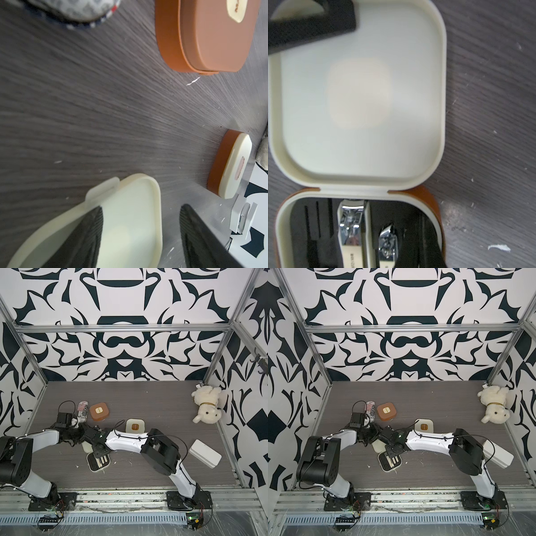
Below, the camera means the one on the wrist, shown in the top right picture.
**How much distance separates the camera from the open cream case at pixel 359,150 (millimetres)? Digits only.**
95

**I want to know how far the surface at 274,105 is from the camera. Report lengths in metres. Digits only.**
0.099

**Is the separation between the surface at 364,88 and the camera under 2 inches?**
nope

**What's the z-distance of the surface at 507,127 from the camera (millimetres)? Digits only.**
87

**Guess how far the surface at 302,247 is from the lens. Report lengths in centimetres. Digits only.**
11.6

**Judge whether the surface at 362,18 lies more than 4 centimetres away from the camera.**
yep

